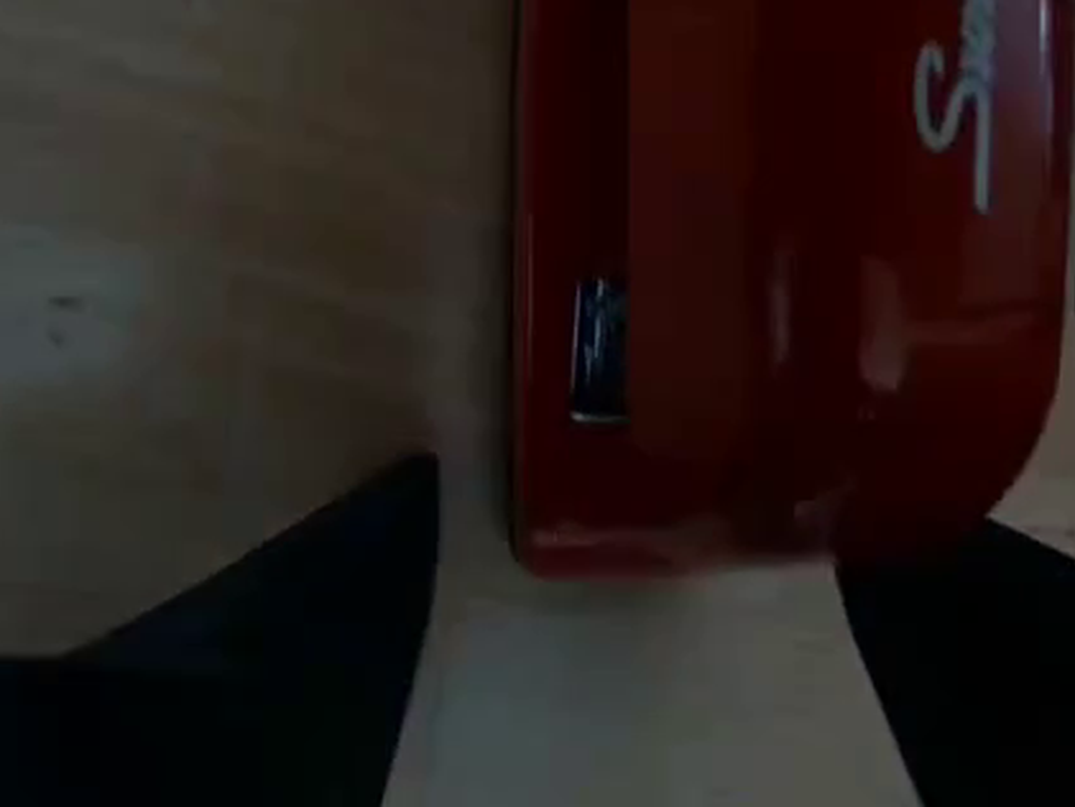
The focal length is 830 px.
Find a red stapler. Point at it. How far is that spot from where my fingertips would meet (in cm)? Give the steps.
Where the fingertips would meet: pixel (634, 491), depth ≈ 10.9 cm
Red stapler: pixel (795, 116), depth ≈ 6.9 cm
Ahead = object depth - fingertip depth = 6.9 - 10.9 = -4.0 cm
Right of the fingertips ≈ 1.0 cm
Down from the fingertips ≈ -3.8 cm
Straight-line distance = sqrt(ahead^2 + right^2 + down^2) = sqrt((-4.0)^2 + 1.0^2 + (-3.8)^2) = 5.6 cm
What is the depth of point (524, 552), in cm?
9.9
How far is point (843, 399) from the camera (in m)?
0.068
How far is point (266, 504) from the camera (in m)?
0.098
